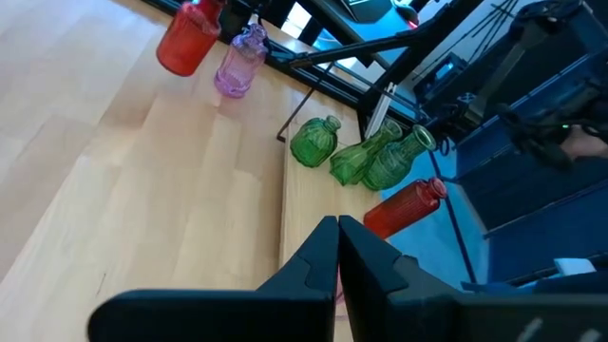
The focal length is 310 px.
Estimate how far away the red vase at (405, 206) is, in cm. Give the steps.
Actual size ≈ 4.9 cm
Edge pixels: (397, 192), (414, 222)
Apparent size = √((414 − 397)² + (222 − 192)²) = 34 px
Distance = focal length × actual size / apparent size = 310 × 4.9 / 34 = 44.7 cm
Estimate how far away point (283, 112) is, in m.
0.62
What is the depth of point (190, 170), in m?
0.44
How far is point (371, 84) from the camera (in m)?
0.73
